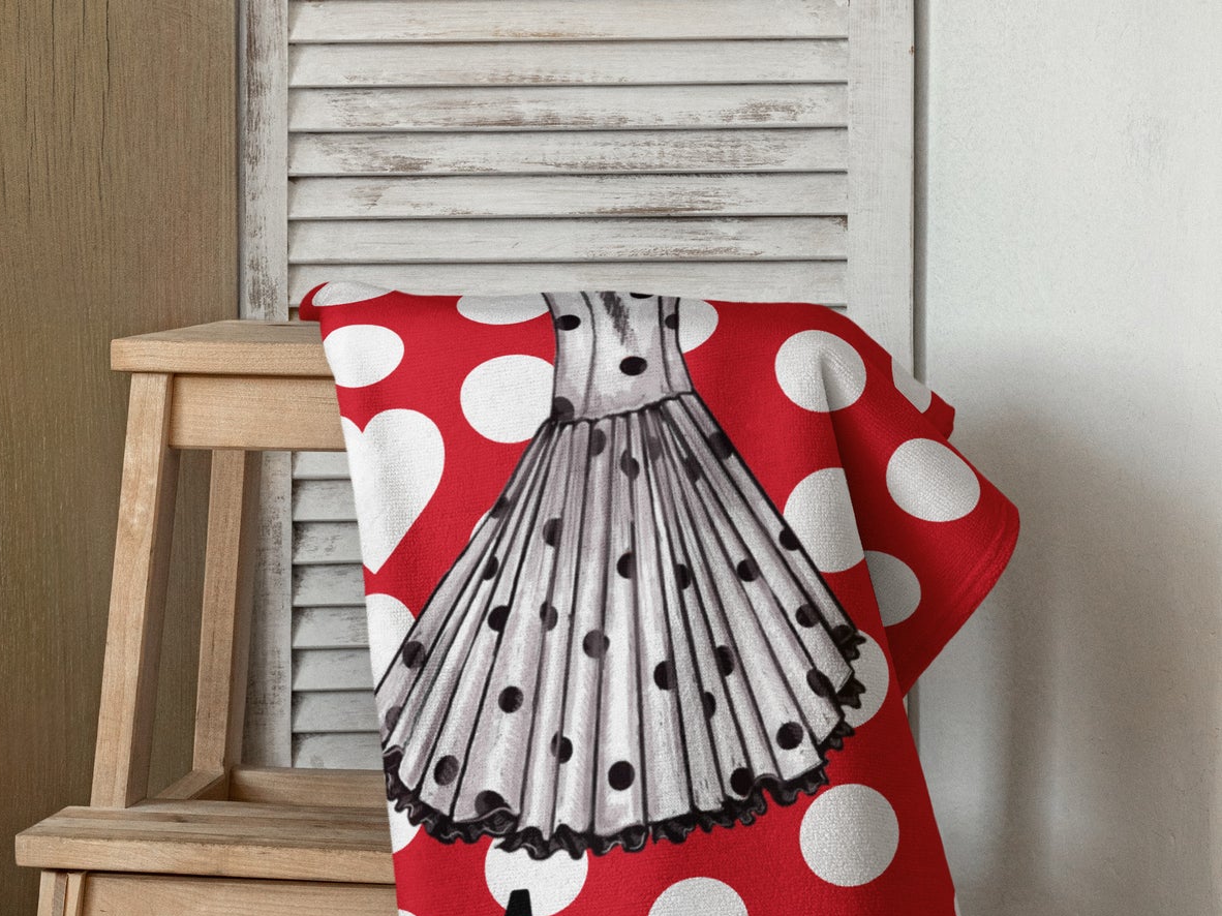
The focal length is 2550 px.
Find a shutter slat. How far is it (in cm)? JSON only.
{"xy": [567, 63], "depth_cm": 163.7}
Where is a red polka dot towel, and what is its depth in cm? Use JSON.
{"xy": [661, 719], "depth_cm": 123.9}
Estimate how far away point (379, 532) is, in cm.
125.7
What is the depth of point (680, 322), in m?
1.254
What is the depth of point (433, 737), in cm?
125.5
